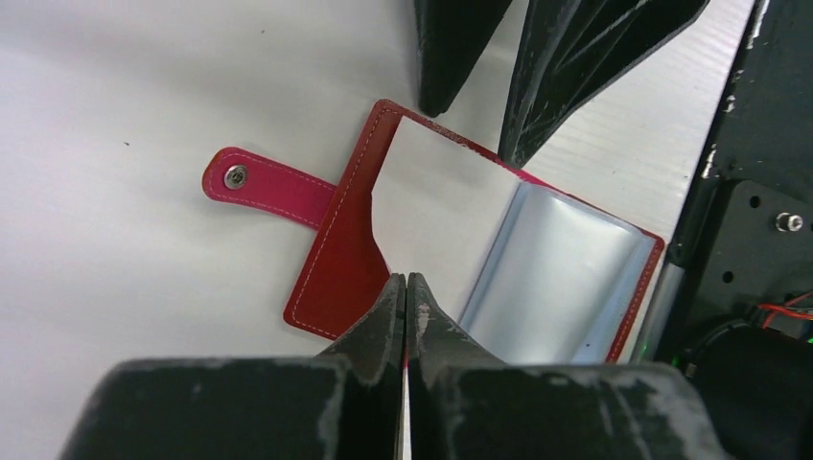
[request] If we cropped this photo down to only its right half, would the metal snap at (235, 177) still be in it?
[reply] no
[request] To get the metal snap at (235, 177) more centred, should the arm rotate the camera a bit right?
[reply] no
